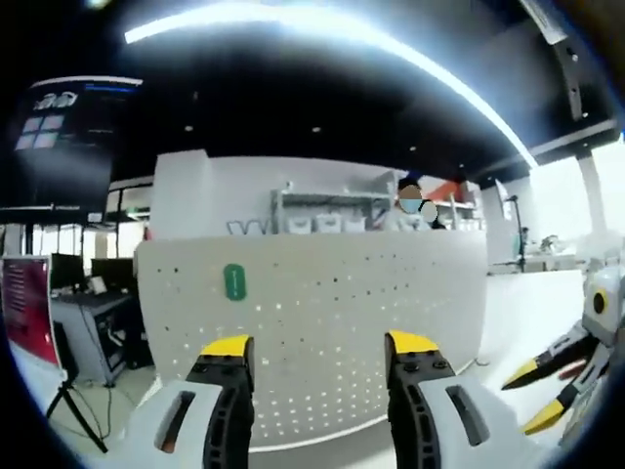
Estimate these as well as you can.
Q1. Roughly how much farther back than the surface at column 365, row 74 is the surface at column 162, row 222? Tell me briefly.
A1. It's 50cm deeper.

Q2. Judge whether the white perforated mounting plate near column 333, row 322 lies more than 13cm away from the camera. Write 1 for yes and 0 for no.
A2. 1

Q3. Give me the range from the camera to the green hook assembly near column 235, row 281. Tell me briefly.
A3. Around 23cm.

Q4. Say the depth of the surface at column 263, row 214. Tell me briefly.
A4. Depth: 268cm.

